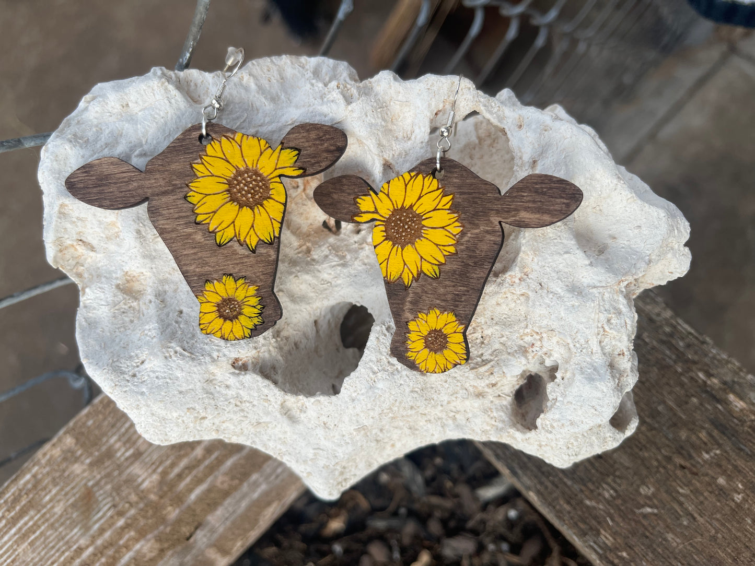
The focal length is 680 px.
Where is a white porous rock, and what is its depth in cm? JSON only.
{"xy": [333, 274], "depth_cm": 18.1}
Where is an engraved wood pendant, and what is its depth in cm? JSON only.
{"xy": [217, 212], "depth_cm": 16.1}
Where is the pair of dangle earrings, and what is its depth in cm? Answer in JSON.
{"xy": [251, 203], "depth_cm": 16.0}
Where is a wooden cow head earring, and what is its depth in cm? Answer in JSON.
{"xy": [441, 245], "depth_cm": 16.2}
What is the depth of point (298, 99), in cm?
16.9
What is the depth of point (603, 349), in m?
0.166
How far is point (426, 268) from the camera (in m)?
0.165
